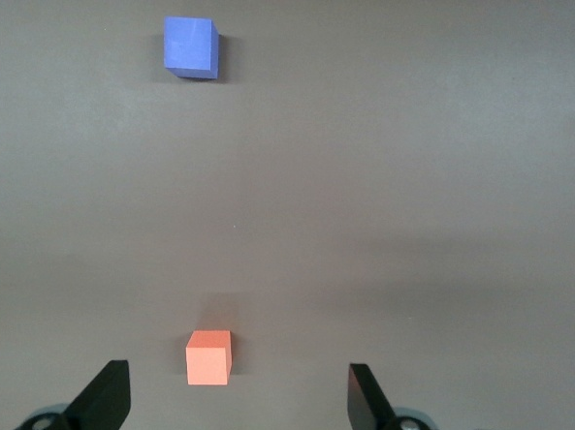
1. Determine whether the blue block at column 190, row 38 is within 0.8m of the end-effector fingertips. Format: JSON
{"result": true}
